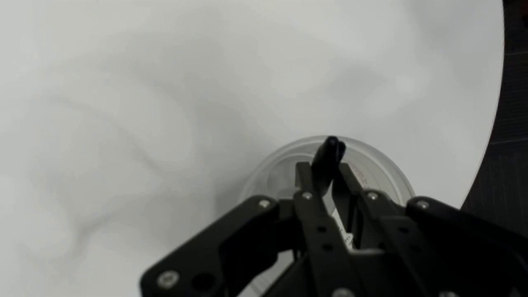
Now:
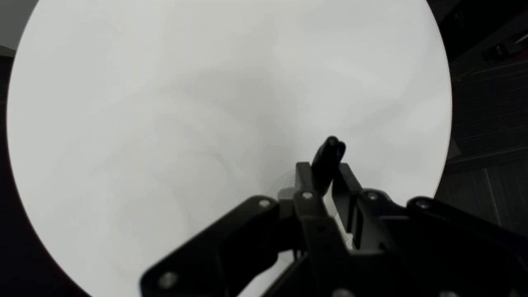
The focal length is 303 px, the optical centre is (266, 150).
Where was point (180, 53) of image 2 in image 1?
out of view
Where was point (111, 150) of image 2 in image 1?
out of view
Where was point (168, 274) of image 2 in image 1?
on the gripper
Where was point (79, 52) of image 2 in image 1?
out of view
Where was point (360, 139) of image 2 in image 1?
[377, 114]
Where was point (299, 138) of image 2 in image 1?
[290, 105]
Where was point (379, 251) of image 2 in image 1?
on the gripper
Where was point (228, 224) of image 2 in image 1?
on the gripper
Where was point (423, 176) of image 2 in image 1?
[454, 172]
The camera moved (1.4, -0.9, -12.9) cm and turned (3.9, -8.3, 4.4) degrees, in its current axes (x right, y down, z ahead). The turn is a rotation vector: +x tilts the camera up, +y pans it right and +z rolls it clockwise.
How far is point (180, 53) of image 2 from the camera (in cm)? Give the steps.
Match in image 1: out of view, so can't triangulate
Depth ≈ 40.1 cm
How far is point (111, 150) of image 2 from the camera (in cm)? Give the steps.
Match in image 1: out of view, so can't triangulate
Depth ≈ 40.9 cm
